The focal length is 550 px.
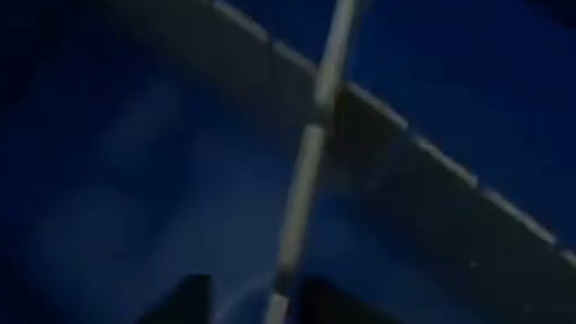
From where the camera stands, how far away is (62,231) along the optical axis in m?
0.332

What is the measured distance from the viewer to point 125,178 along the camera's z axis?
1.115 ft

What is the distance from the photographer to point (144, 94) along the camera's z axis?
35.2cm

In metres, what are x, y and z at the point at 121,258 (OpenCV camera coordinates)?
(-0.102, 0.059, 0.327)

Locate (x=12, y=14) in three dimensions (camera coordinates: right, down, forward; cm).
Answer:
(-16.9, -9.1, 32.4)

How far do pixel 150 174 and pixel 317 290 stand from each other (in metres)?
0.261

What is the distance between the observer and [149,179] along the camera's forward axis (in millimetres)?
339

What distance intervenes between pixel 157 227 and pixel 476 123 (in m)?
0.200

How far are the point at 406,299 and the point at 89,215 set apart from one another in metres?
0.194

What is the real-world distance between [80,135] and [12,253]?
8.7 cm

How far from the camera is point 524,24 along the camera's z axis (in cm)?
36.7

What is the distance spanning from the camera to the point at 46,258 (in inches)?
12.85

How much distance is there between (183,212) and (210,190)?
2.2 centimetres

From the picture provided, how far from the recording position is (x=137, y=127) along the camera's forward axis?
34.7cm

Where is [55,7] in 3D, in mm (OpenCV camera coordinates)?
(-150, -100, 344)

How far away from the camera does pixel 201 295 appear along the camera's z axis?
9.1 centimetres

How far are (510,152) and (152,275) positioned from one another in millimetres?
222

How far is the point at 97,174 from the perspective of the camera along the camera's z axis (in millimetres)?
341
